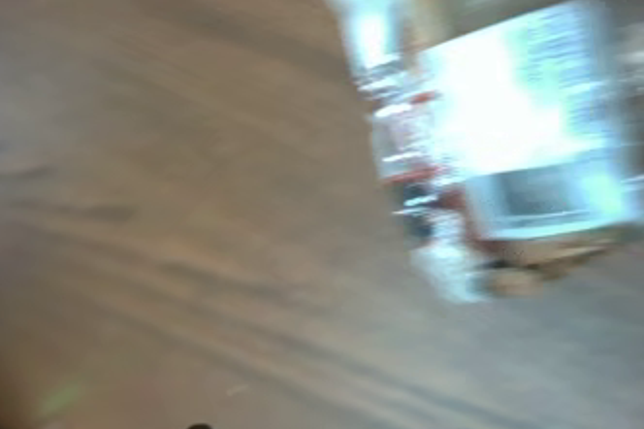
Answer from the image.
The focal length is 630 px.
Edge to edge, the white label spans 4.2 cm.
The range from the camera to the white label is 13.5 cm.
